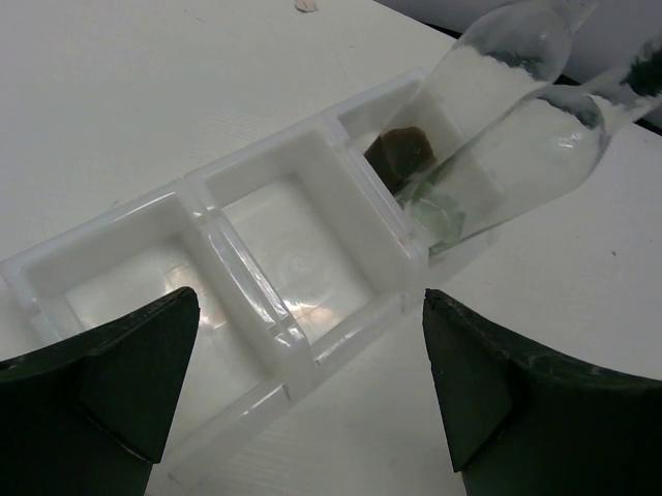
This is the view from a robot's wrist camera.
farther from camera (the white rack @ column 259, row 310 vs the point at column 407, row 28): The point at column 407, row 28.
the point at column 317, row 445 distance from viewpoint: 32.9 cm.
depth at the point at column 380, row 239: 32.8 cm.
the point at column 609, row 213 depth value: 50.7 cm.
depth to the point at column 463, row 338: 10.5 cm.
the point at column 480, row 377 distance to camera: 9.4 cm.
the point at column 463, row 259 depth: 37.9 cm.
